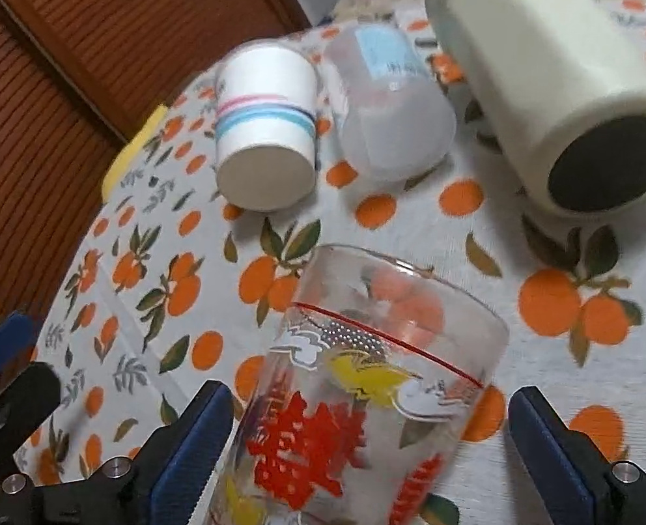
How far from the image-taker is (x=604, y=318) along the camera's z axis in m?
0.115

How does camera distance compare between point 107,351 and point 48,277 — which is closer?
point 107,351

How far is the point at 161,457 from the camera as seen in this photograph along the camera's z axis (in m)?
0.078

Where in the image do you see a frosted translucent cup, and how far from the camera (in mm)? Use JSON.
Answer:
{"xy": [387, 105], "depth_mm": 160}

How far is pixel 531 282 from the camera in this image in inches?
5.39

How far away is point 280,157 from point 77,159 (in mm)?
729

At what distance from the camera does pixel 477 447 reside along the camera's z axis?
11.5cm

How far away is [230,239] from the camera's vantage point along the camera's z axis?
0.754 feet

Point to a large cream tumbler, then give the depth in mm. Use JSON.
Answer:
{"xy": [552, 68], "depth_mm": 100}

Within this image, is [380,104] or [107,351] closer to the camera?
[380,104]

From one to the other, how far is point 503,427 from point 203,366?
0.140 metres

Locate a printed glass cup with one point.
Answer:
(356,419)

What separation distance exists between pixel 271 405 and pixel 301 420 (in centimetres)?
1.0

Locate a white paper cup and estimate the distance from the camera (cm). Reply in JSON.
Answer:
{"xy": [264, 134], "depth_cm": 18.4}

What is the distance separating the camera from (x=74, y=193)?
2.315ft

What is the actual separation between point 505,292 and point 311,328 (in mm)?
84

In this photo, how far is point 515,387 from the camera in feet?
0.394

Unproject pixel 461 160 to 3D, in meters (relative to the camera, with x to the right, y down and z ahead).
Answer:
(0.067, -0.051, 0.184)

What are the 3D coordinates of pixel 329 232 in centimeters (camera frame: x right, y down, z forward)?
(0.3, -1.5, 19.7)

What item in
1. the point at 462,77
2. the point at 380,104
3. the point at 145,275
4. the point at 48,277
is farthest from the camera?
the point at 48,277

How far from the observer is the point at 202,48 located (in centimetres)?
89.4
